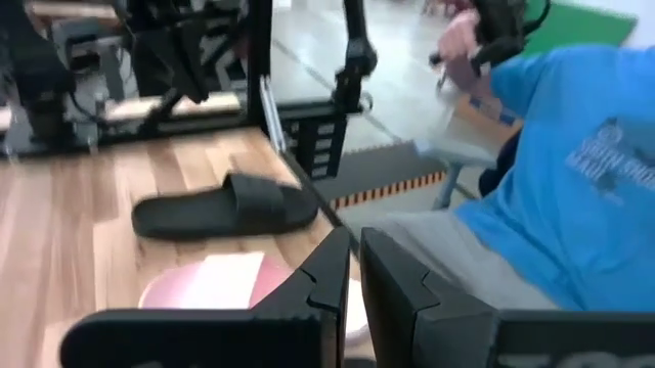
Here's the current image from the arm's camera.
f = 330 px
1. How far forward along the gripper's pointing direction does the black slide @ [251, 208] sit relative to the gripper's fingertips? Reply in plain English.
Around 31.7cm forward.
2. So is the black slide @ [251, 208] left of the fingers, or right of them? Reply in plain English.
I'm going with left.
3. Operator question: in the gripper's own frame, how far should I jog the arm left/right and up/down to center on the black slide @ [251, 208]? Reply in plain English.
Move the gripper 11.8cm left and 12.5cm down.
